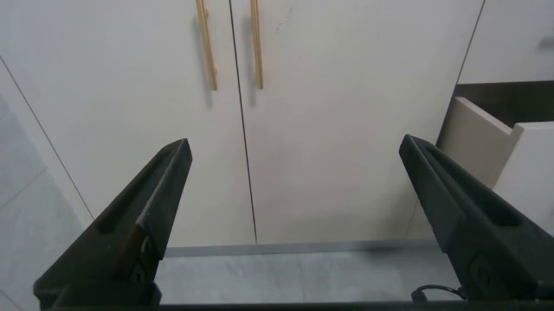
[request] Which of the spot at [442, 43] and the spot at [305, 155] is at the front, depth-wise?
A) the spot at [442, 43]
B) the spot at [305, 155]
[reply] A)
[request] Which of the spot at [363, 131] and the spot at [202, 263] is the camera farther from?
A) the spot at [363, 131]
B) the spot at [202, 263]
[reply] B)
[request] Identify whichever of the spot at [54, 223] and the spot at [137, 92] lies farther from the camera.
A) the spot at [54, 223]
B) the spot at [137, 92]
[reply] A)
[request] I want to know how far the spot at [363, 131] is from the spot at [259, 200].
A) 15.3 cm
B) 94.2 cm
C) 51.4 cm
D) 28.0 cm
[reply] D)
